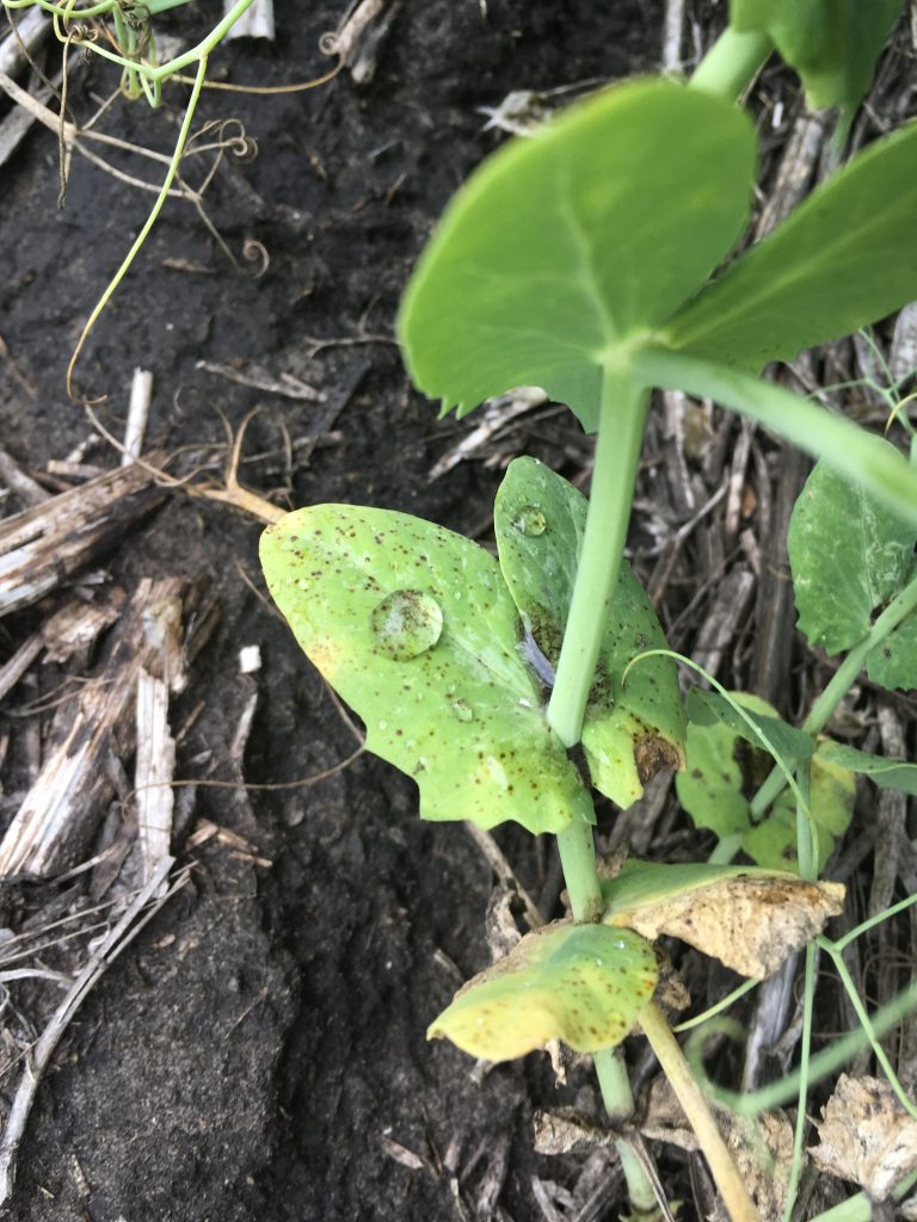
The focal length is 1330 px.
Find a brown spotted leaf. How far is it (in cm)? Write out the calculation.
Position in the image: (424, 661)
Endpoints: (305, 510), (559, 829)
Span in pixels = sqrt((559 - 305)**2 + (829 - 510)**2) = 408 px
Real span ~ 4.2 cm
Distance from the camera = focal length * real span / span in pixels = 1330 * 4.2 / 408 = 13.7 cm
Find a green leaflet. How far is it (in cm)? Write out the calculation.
Position in the image: (577, 245)
Endpoints: (416, 384), (736, 107)
Span in pixels = sqrt((736 - 416)**2 + (384 - 107)**2) = 423 px
Real span ~ 3.0 cm
Distance from the camera = focal length * real span / span in pixels = 1330 * 3.0 / 423 = 9.4 cm
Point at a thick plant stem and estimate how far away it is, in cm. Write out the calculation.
Position in the image: (578, 683)
Endpoints: (609, 371), (633, 1209)
Span in pixels = sqrt((633 - 609)**2 + (1209 - 371)**2) = 838 px
Real span ~ 7.6 cm
Distance from the camera = focal length * real span / span in pixels = 1330 * 7.6 / 838 = 12.1 cm
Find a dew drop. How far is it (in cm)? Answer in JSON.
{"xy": [406, 623], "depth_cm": 13.6}
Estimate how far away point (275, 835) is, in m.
0.164
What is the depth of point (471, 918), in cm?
16.9
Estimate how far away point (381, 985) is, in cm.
16.1
